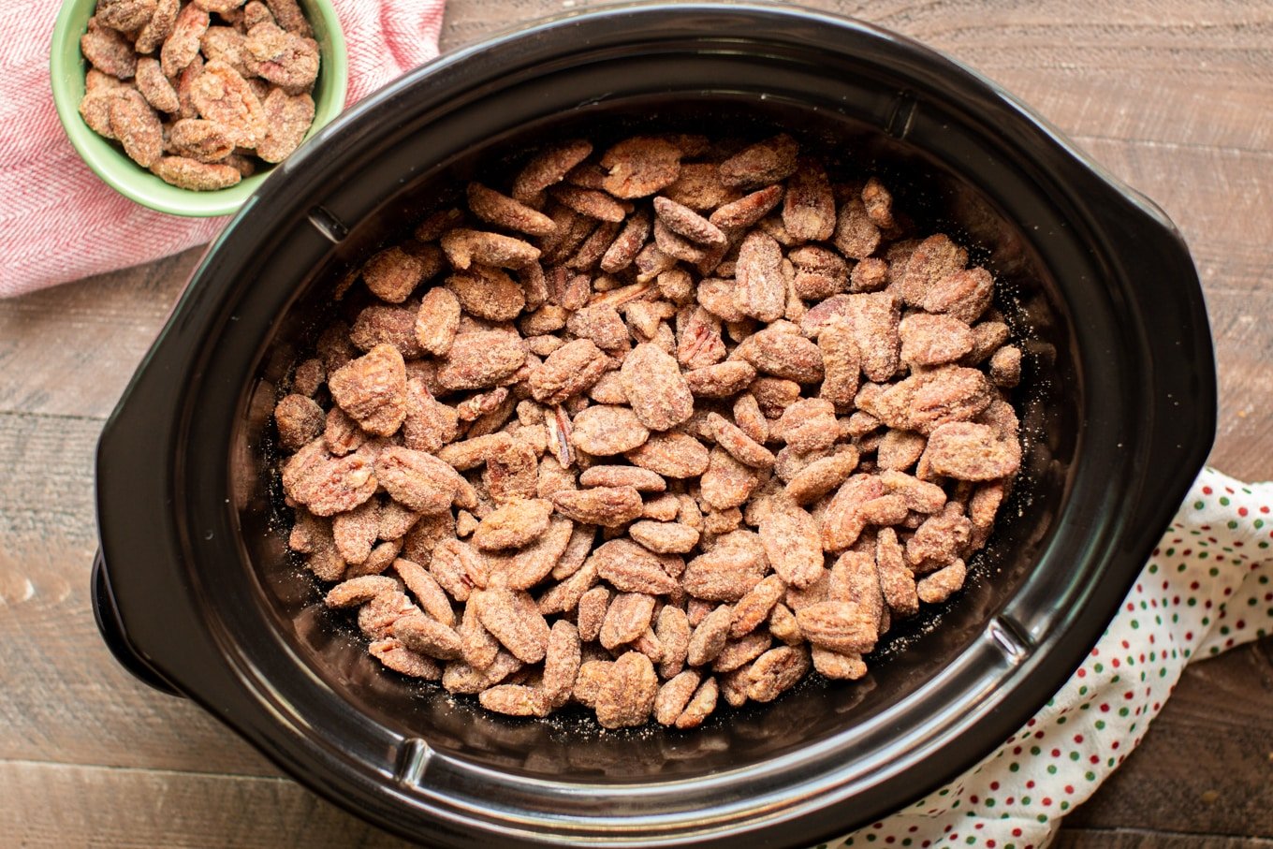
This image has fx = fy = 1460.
1. Grasp planning: width of the candied pecan at (x=972, y=452)?
Roughly 0.7 inches.
2. The pile of candied pecans at (x=651, y=431): how wide?
Best guess: 8.1 inches.
3. Longest visible extent of the candied pecan at (x=972, y=452)?
Roughly 1.2 inches.
